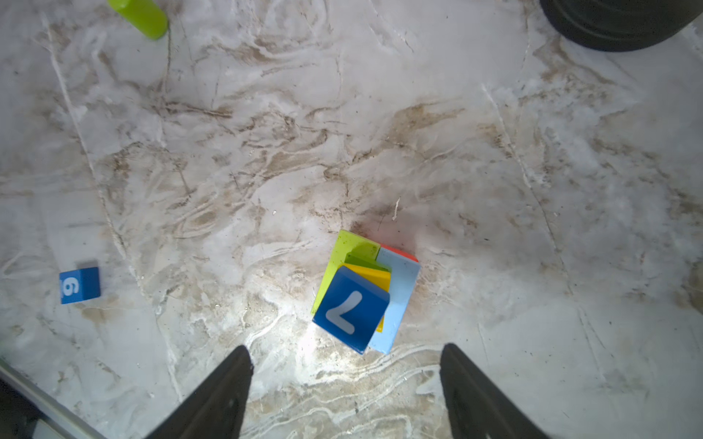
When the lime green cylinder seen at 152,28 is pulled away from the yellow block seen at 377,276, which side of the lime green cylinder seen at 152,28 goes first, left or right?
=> left
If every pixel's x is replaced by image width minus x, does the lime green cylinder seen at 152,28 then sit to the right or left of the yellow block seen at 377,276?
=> right
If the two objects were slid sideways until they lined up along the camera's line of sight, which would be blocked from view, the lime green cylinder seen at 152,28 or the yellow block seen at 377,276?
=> the lime green cylinder
